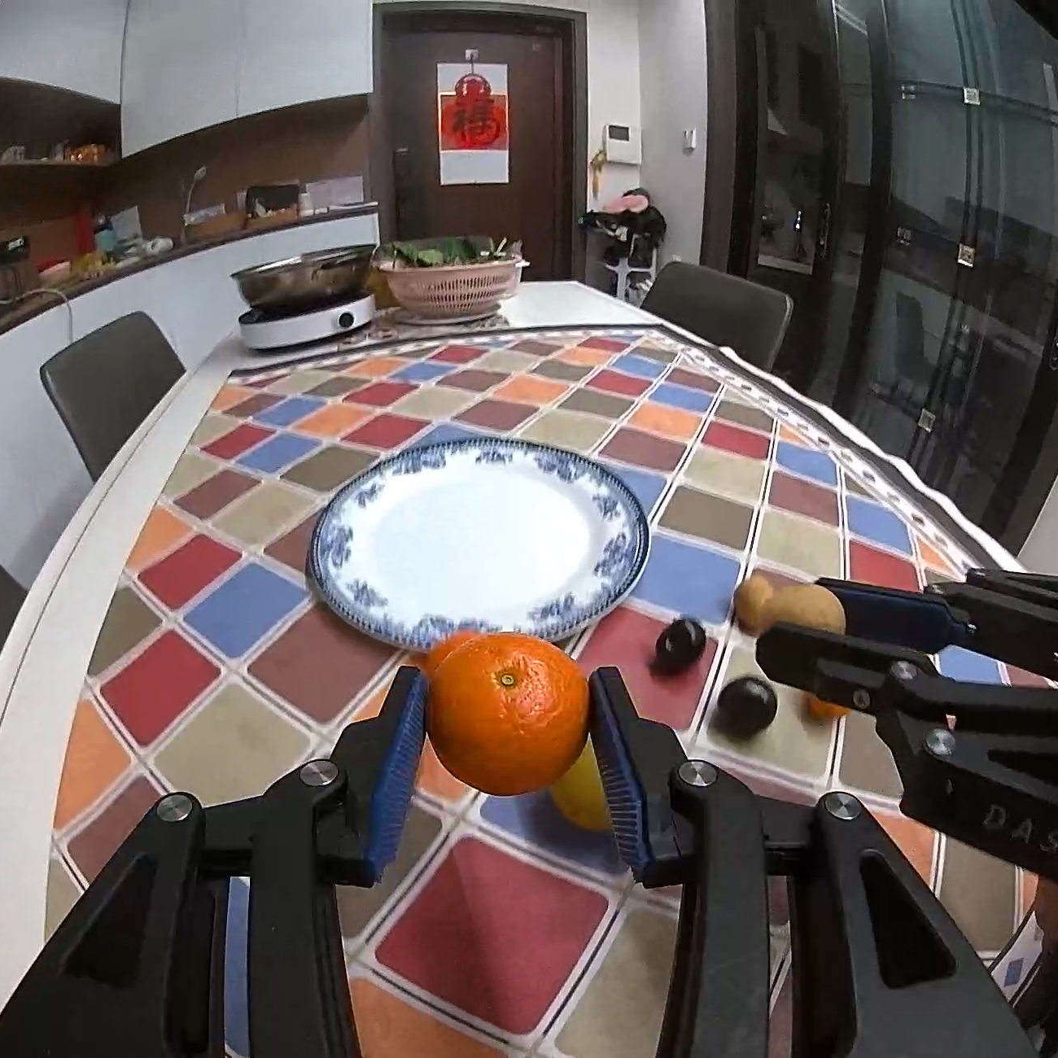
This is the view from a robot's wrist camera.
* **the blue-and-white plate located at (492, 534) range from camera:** 32.9 centimeters
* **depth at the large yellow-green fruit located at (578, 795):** 16.2 centimeters
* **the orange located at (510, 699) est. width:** 3.7 centimeters
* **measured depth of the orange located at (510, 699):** 10.4 centimeters
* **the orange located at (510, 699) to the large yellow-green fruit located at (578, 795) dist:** 8.4 centimeters
